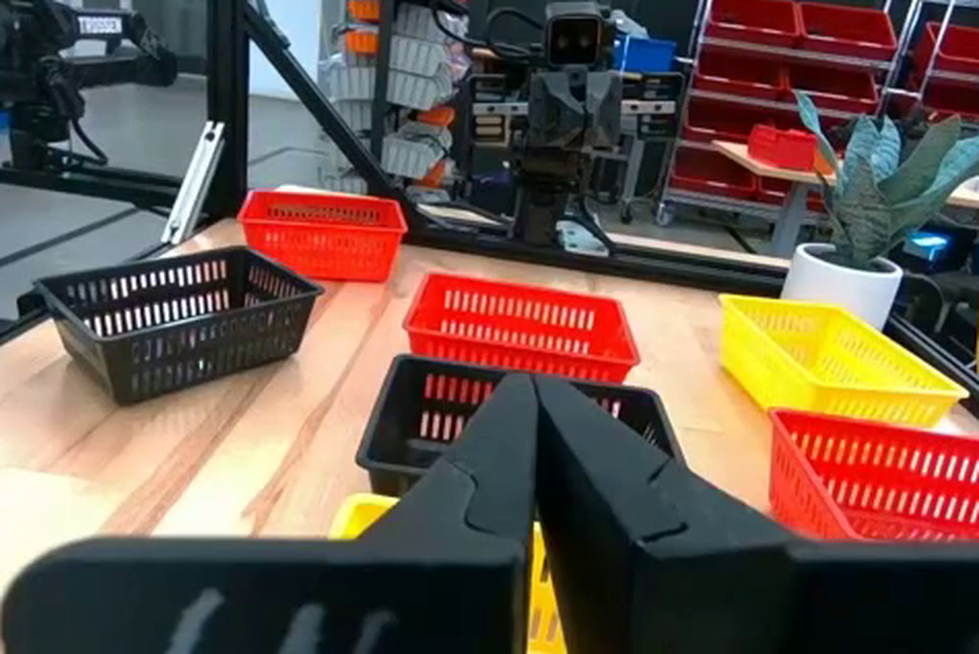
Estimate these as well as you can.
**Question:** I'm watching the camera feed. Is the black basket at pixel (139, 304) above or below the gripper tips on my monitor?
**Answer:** The black basket at pixel (139, 304) appears above the gripper tips in the shot.

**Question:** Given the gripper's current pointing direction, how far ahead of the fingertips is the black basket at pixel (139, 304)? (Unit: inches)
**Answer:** 13.4 inches in the pointing direction.

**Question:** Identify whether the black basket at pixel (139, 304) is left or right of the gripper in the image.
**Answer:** Left, that's it.

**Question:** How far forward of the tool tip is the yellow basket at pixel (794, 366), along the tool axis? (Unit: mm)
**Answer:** 297 millimeters from the fingertips.

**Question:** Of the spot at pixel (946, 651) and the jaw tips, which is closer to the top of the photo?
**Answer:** The jaw tips are nearer the top of the photo than the spot at pixel (946, 651).

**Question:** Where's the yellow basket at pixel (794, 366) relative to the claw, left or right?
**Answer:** Right.

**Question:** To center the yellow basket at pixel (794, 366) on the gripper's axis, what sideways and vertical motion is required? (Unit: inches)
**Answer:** It's 8.2 inches to the right and 5.8 inches down in the gripper's frame.

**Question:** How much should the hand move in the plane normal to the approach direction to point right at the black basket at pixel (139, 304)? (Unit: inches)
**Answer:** To line the gripper up with the black basket at pixel (139, 304) in its own frame, it should move 9.5 inches to the left and 4.8 inches down.

